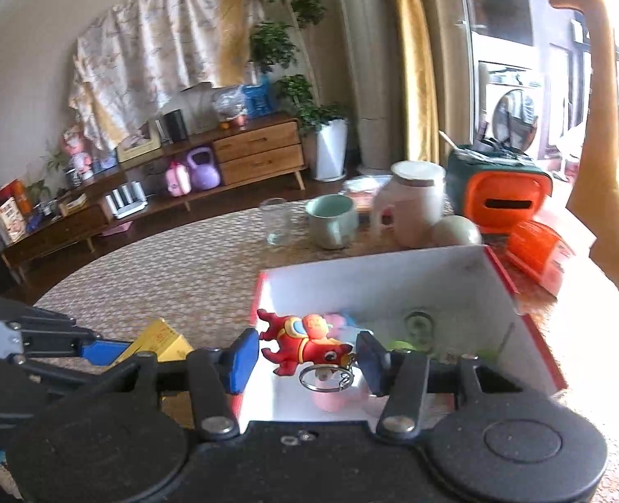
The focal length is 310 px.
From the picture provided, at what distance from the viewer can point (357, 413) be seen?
11.59 inches

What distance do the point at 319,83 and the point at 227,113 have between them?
599mm

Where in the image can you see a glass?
(276, 221)

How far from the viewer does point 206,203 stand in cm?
199.2

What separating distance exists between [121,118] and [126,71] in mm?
323

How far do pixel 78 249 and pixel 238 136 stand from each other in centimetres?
152.1

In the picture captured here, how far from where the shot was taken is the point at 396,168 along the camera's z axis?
0.471 metres

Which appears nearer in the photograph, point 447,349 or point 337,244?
point 447,349

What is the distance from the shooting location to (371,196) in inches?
23.30

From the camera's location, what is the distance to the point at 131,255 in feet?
2.198

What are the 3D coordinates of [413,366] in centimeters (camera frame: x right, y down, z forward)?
(3.0, 3.3, 8.1)

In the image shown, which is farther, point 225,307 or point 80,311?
point 80,311

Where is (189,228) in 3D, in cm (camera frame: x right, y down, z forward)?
(-29.7, -5.9, 72.0)

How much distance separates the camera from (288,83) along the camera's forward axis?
5.537ft

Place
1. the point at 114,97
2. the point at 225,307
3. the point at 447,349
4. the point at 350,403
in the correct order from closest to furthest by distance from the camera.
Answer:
the point at 350,403, the point at 447,349, the point at 225,307, the point at 114,97

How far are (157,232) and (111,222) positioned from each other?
35.8cm

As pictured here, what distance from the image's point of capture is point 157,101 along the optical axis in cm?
157.2

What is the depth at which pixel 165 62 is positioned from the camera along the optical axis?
1.479 metres
